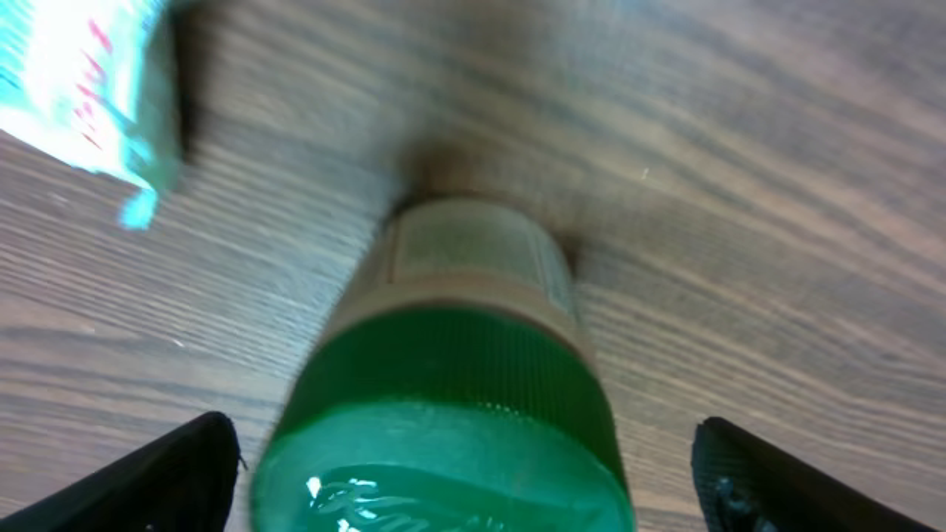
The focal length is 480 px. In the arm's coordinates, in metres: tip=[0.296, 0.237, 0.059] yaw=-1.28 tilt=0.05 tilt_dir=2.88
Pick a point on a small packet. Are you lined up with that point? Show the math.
Small packet: pixel (86, 52)
Going straight down, the gripper lands at: (474, 280)
Error right in the image ~ -0.082 m
Error up in the image ~ 0.068 m
Image right, in the arm's axes = (cos(yaw), sin(yaw)) = (cos(-1.28), sin(-1.28)) = (0.287, -0.958)
Image up, in the arm's axes = (-sin(yaw), cos(yaw)) = (0.958, 0.287)
Move = error right * image right + error up * image up = -0.082 * (0.287, -0.958) + 0.068 * (0.958, 0.287) = (0.042, 0.098) m
New position = tip + move = (0.296, 0.237) + (0.042, 0.098) = (0.338, 0.335) m
Distance to move = sqrt(0.042**2 + 0.098**2) = 0.107 m
Lined up (within 0.02 m)? 0.107 >= 0.02, so no
